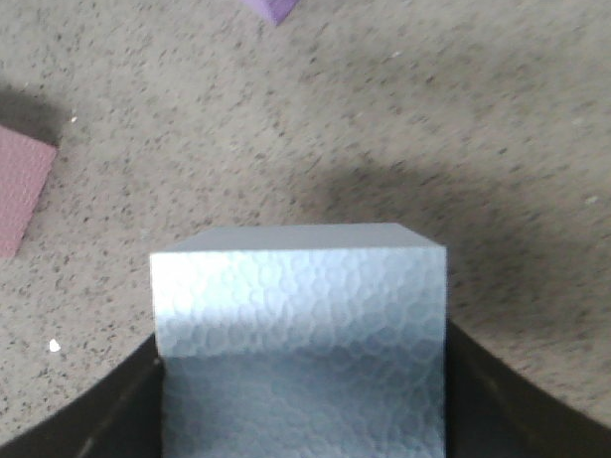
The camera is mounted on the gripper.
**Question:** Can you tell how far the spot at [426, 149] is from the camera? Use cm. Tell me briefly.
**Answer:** Roughly 22.6cm.

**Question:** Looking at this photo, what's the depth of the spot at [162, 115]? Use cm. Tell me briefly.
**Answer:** Close to 23.9cm.

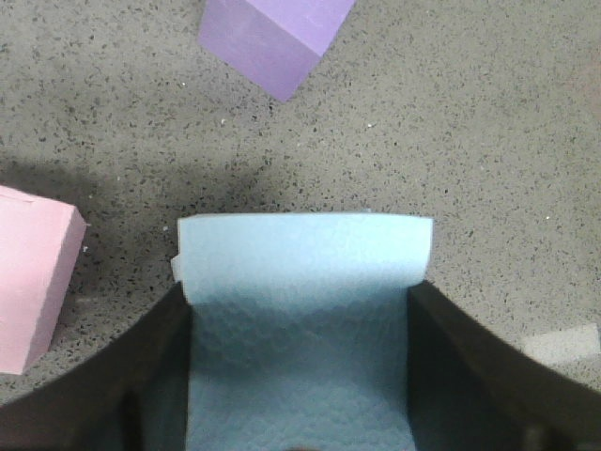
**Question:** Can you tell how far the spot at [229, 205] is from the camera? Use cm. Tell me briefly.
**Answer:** Roughly 24.9cm.

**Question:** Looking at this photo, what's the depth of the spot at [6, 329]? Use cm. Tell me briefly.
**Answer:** Close to 15.4cm.

